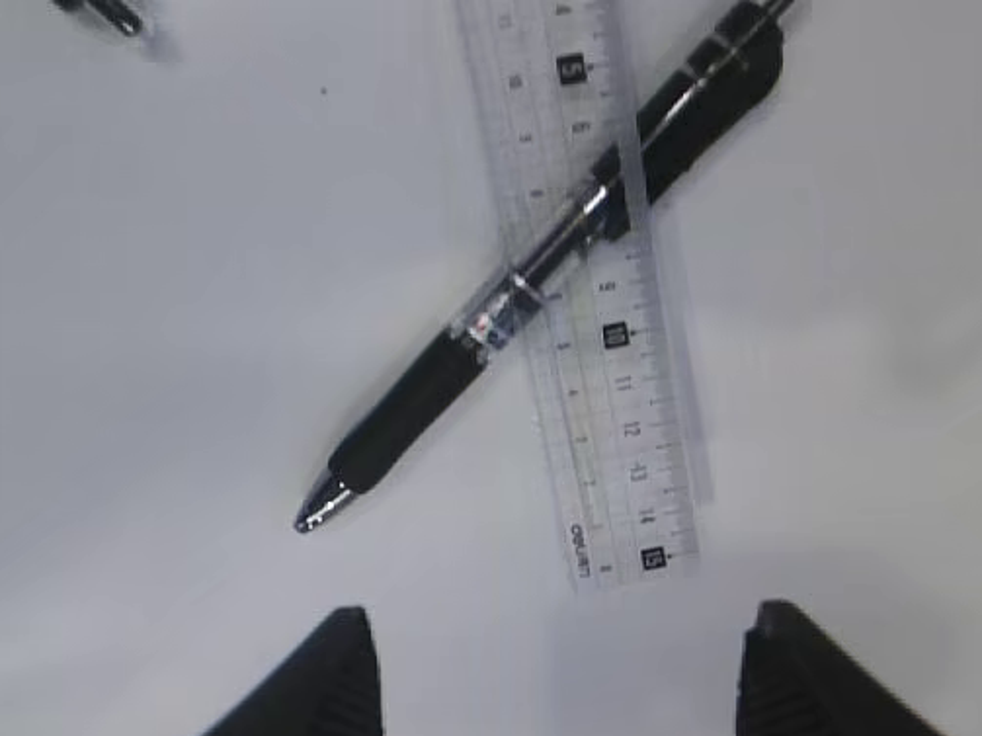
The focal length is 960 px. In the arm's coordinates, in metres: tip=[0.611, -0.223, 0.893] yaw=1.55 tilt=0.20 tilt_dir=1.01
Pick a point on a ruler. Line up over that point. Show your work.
Ruler: at (547, 59)
Where the gripper would land: (475, 343)
Error right in the picture ~ 0.017 m
Error up in the picture ~ 0.051 m
Picture right, in the arm's axes = (cos(yaw), sin(yaw)) = (cos(1.55), sin(1.55)) = (0.021, 1.000)
Picture up, in the arm's axes = (-sin(yaw), cos(yaw)) = (-1.000, 0.021)
Move = error right * picture right + error up * picture up = 0.017 * (0.021, 1.000) + 0.051 * (-1.000, 0.021) = (-0.051, 0.018) m
Goal = tip + move = (0.611, -0.223) + (-0.051, 0.018) = (0.560, -0.205) m
Length of the move = sqrt((-0.051)**2 + 0.018**2) = 0.054 m
Lined up before the move (within 0.02 m)? 0.054 >= 0.02, so no
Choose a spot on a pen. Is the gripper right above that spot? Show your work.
Pen: at (729, 73)
Where the gripper would land: (475, 343)
Error right in the picture ~ 0.051 m
Error up in the picture ~ 0.050 m
Picture right, in the arm's axes = (cos(yaw), sin(yaw)) = (cos(1.55), sin(1.55)) = (0.021, 1.000)
Picture up, in the arm's axes = (-sin(yaw), cos(yaw)) = (-1.000, 0.021)
Move = error right * picture right + error up * picture up = 0.051 * (0.021, 1.000) + 0.050 * (-1.000, 0.021) = (-0.049, 0.052) m
Goal = tip + move = (0.611, -0.223) + (-0.049, 0.052) = (0.562, -0.171) m
Length of the move = sqrt((-0.049)**2 + 0.052**2) = 0.071 m
Lined up (within 0.02 m)? 0.071 >= 0.02, so no
